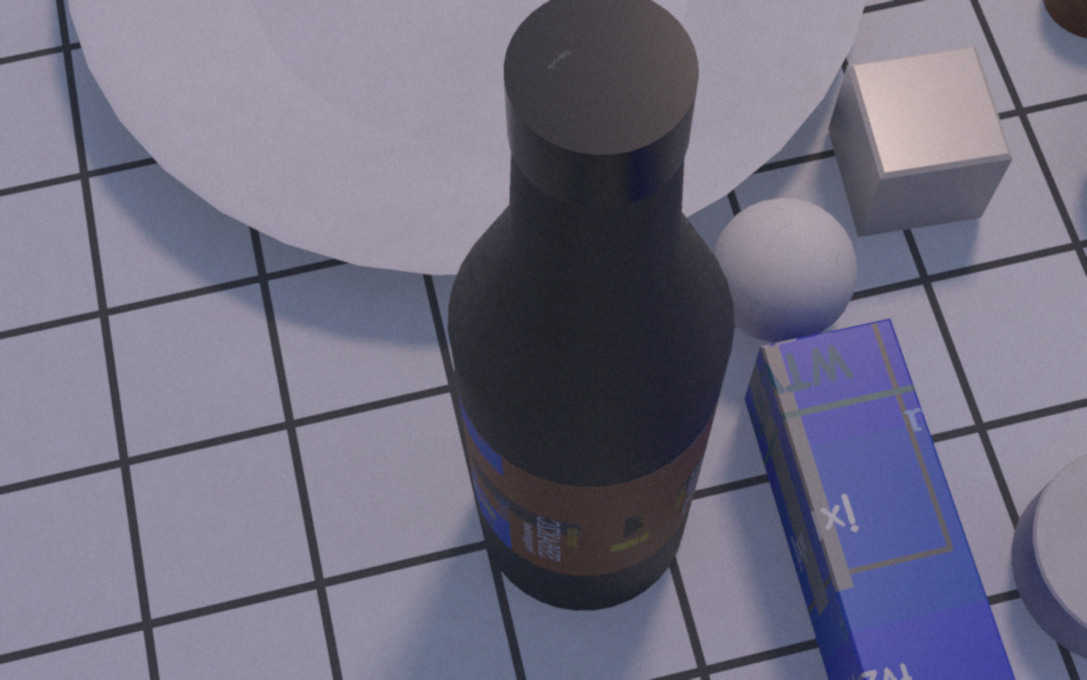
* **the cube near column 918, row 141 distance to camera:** 449 millimetres.
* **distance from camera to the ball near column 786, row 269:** 432 millimetres.
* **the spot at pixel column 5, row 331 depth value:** 472 millimetres.
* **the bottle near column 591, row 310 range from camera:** 279 millimetres.
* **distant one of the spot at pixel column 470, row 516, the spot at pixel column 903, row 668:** The spot at pixel column 470, row 516.
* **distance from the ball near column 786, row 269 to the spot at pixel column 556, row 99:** 210 millimetres.
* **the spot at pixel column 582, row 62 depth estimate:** 236 millimetres.
